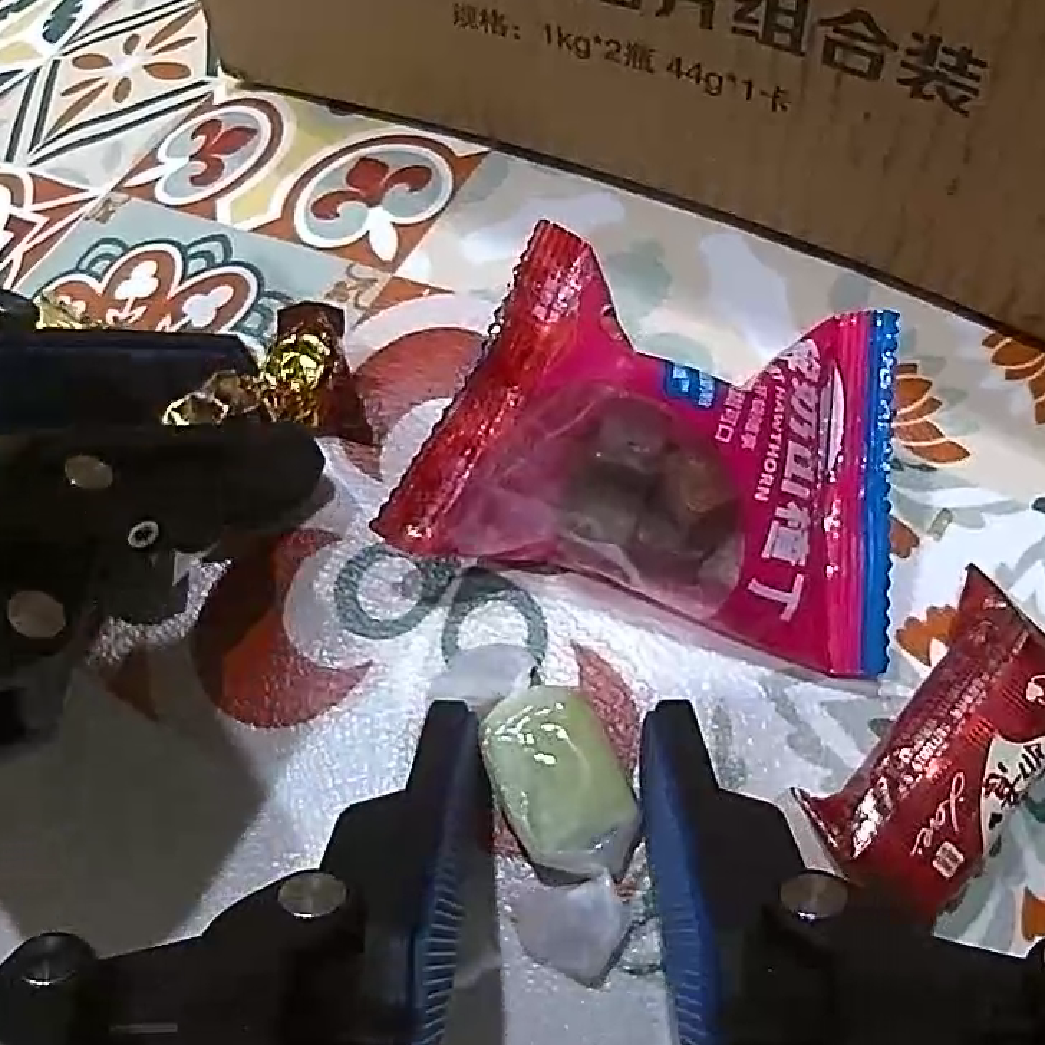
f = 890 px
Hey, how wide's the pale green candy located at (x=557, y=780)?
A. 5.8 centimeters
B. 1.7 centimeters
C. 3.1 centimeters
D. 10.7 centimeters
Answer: B
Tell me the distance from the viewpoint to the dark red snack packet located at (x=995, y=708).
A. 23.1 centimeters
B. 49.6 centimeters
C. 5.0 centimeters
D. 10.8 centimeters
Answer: D
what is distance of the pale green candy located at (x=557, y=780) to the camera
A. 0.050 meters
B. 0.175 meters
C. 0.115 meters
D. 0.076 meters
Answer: C
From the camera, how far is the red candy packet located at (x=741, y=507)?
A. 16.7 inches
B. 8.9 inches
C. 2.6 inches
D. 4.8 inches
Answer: D
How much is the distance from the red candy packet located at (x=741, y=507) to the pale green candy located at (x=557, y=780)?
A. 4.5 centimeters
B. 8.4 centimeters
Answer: A
